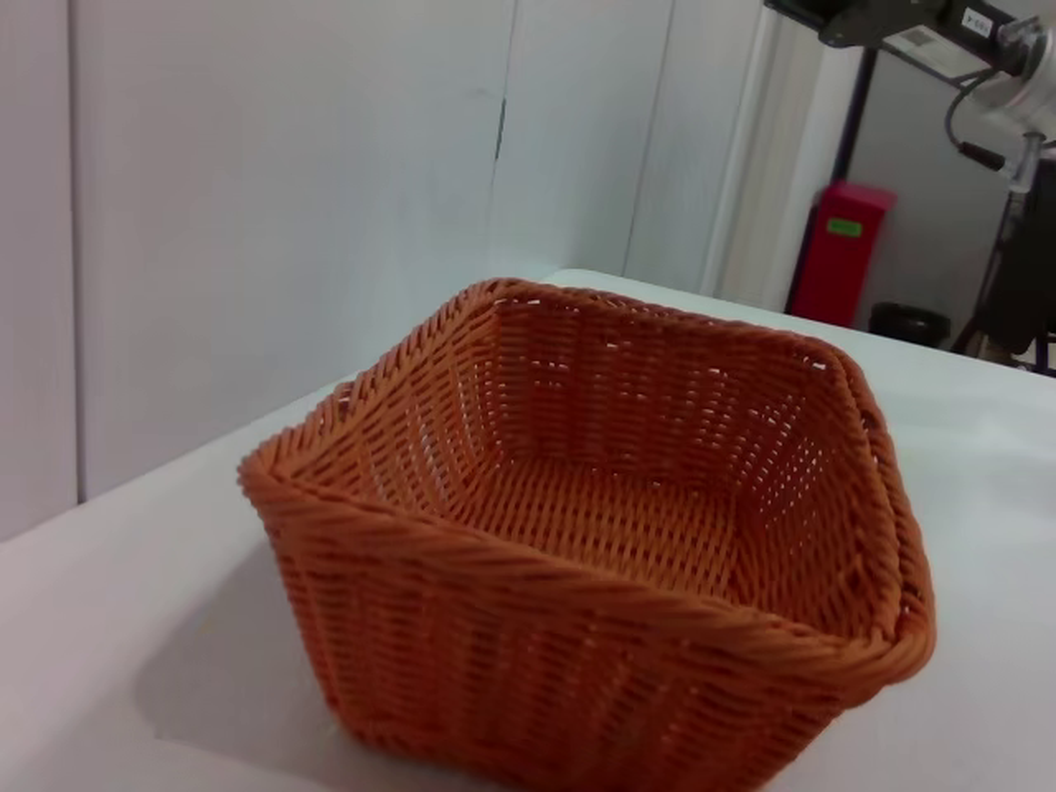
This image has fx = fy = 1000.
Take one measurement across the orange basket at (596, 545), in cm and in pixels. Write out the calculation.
Physical size: about 20.4 cm
Edge pixels: (268, 535), (919, 535)
Apparent size = 919 - 268 = 651 px
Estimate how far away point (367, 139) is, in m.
0.56
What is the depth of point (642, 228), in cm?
112.9
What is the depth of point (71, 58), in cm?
36.9
